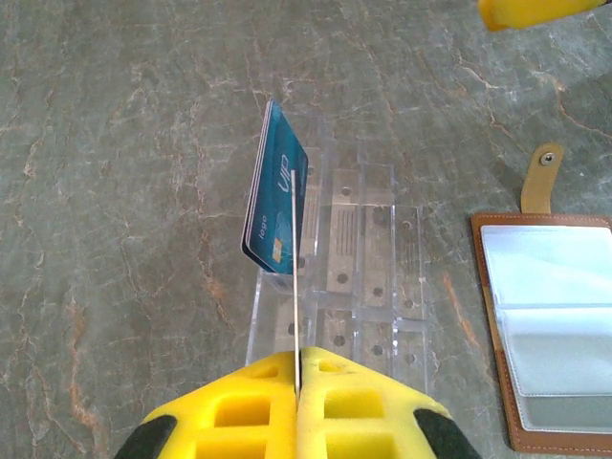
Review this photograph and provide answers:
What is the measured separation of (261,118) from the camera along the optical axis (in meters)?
0.34

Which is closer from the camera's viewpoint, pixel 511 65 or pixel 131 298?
pixel 131 298

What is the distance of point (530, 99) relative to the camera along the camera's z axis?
0.34 m

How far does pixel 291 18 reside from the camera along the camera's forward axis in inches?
15.98

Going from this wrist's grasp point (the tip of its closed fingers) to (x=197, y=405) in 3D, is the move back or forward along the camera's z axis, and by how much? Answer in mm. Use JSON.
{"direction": "back", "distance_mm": 27}

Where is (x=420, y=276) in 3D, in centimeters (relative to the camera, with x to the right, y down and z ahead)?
(8.6, 3.4, 27.3)

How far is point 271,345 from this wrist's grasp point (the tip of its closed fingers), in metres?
0.17

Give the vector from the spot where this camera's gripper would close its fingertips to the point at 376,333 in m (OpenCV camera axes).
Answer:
(0.050, 0.035, 0.162)

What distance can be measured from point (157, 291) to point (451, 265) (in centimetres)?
21.7

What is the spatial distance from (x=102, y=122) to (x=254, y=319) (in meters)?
0.24

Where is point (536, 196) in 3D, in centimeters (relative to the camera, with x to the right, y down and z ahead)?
(18.5, -2.7, 29.3)

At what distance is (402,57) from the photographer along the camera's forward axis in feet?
1.23

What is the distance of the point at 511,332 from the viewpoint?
0.25m

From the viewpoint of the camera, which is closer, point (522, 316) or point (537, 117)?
point (522, 316)

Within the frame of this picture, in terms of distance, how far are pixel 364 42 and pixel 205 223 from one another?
0.25m

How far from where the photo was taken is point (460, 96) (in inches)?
13.71

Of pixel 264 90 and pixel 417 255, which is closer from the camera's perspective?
pixel 417 255

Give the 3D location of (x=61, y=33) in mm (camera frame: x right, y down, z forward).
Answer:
(-264, -216, 410)

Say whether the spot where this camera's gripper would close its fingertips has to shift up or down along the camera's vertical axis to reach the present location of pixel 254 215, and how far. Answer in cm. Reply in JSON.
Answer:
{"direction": "up", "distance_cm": 4.1}

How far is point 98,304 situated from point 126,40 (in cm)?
29.1

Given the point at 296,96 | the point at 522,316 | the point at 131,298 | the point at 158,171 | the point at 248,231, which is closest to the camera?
the point at 248,231

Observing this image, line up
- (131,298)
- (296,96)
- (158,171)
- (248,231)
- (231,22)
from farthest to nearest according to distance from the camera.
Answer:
(231,22) → (296,96) → (158,171) → (131,298) → (248,231)

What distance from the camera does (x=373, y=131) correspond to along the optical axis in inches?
13.12

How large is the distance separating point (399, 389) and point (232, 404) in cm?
3.2

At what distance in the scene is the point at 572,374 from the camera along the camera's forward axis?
0.772 ft

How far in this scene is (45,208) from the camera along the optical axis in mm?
310

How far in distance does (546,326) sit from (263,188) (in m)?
0.21
